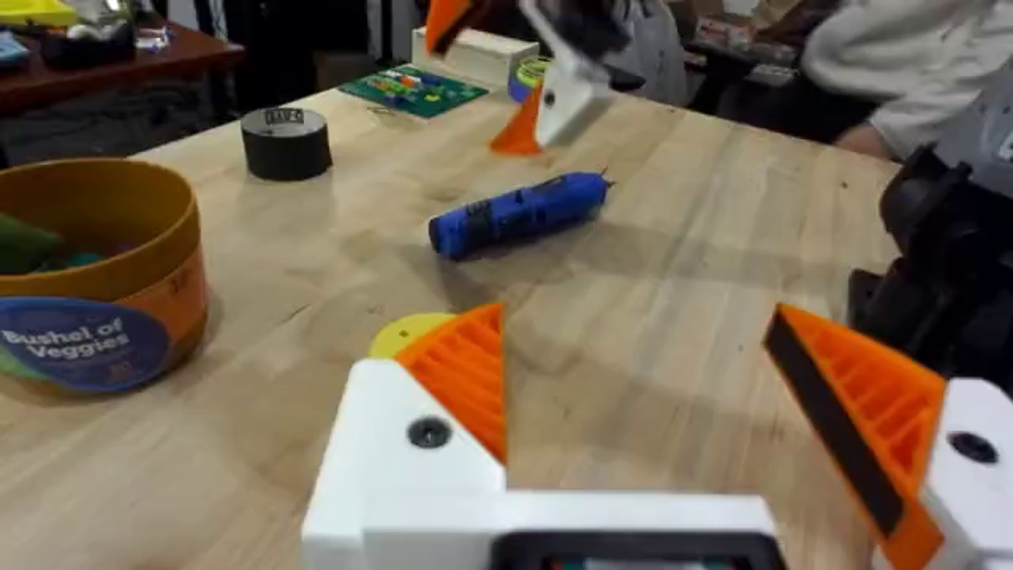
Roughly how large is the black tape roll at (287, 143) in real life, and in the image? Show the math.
Actual span ~ 8.4 cm
Edge pixels: (243, 148), (328, 139)
Span in the image = sqrt((328 - 243)**2 + (148 - 139)**2) = 85 px
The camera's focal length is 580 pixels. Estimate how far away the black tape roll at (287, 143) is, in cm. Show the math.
Distance from the camera = focal length * actual span / span in the image = 580 * 8.4 / 85 = 57.3 cm
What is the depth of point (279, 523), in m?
0.298
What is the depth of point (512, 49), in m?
0.923
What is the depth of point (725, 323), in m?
0.477
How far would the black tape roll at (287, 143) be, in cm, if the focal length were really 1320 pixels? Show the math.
Distance from the camera = focal length * actual span / span in the image = 1320 * 8.4 / 85 = 130.4 cm
